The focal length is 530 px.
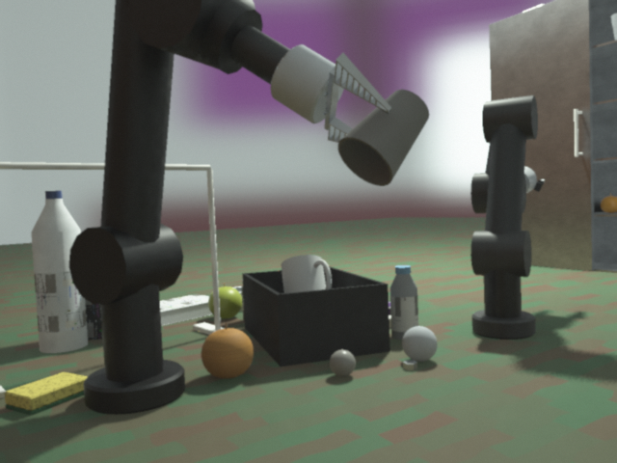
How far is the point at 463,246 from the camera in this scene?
2782 millimetres

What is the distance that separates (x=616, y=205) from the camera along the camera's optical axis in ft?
5.782

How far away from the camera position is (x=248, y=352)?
2.674 ft

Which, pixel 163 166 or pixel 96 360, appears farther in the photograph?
pixel 96 360

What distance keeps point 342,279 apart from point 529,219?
1.097 meters

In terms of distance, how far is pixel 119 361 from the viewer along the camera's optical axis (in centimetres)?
72.3

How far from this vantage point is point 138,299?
725 mm

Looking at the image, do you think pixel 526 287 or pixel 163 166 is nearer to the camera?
pixel 163 166

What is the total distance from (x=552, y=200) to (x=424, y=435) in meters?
1.473

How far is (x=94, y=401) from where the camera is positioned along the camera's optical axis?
707mm

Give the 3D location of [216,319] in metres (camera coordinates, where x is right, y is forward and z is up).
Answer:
(-0.190, 1.101, -0.183)

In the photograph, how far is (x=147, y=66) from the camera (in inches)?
26.99

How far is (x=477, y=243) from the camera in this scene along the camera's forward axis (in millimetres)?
1009

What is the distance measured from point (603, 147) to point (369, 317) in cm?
138.9

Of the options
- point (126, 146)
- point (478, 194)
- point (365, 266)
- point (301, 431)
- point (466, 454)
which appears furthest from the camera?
point (365, 266)

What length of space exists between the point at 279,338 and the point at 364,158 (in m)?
0.391

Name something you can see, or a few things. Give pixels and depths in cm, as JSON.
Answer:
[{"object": "ball", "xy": [342, 363], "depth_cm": 79.6}, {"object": "bottle", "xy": [403, 302], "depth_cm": 100.4}, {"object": "sponge", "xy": [45, 394], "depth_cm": 72.8}]

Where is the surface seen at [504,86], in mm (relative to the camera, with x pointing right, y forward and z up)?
(728, 1975, 538)
